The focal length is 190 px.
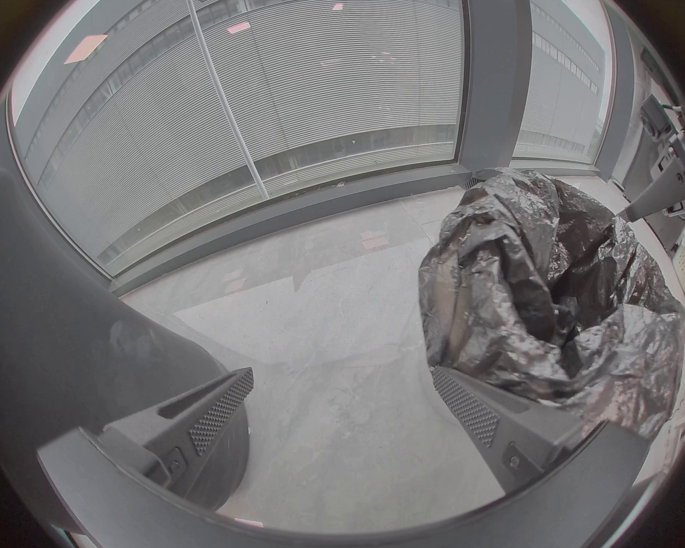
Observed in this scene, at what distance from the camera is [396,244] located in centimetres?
40.8

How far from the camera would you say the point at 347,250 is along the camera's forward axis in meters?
0.42

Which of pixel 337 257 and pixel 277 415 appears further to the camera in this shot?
pixel 337 257

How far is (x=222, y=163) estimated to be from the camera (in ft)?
1.32

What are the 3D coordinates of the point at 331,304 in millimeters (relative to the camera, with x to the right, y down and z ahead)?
(-21, 56, 344)

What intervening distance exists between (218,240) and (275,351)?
1.183 feet

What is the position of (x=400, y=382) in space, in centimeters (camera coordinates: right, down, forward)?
(8.2, 15.5, 24.6)

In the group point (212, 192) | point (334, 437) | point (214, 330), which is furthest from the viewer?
point (212, 192)

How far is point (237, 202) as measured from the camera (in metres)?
0.49

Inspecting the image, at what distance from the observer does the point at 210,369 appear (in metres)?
0.23

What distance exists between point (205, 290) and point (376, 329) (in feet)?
1.37

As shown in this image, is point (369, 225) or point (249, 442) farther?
point (369, 225)

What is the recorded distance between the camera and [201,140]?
340 millimetres

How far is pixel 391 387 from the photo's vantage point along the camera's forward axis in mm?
245

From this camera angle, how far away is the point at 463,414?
64mm

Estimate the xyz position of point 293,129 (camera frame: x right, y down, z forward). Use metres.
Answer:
(-0.120, -0.351, 0.391)

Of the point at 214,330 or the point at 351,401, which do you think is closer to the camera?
the point at 351,401

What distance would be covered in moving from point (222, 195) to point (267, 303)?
1.147ft

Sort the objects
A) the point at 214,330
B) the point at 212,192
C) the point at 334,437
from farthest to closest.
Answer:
the point at 212,192 → the point at 214,330 → the point at 334,437

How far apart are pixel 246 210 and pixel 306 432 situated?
54.9 centimetres

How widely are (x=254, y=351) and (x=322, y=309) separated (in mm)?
144

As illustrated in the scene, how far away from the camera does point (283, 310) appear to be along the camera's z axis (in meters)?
0.35

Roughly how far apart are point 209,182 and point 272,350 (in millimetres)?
463
